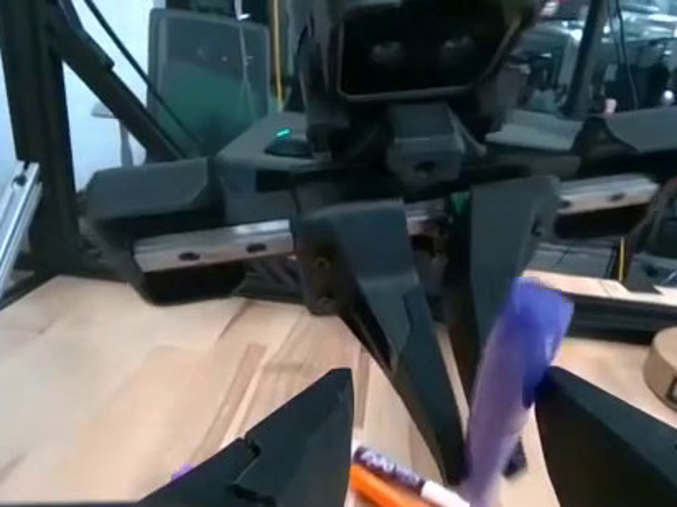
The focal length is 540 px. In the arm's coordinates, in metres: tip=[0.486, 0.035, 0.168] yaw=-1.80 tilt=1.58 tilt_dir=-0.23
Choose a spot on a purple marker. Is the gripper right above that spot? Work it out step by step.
Purple marker: at (531, 326)
Spot straight below the gripper: below the image
Error right in the image ~ 0.009 m
Error up in the image ~ -0.012 m (as if seen from straight overhead; perspective puts the point's pixel above the landing spot)
Image right, in the arm's axes = (cos(yaw), sin(yaw)) = (cos(-1.80), sin(-1.80)) = (-0.227, -0.974)
Image up, in the arm's axes = (-sin(yaw), cos(yaw)) = (0.974, -0.227)
Move = error right * image right + error up * image up = 0.009 * (-0.227, -0.974) + (-0.012) * (0.974, -0.227) = (-0.014, -0.006) m
New position = tip + move = (0.486, 0.035) + (-0.014, -0.006) = (0.472, 0.029) m
Distance to move = sqrt((-0.014)**2 + (-0.006)**2) = 0.015 m
Lined up (within 0.02 m)? 0.015 < 0.02, so yes
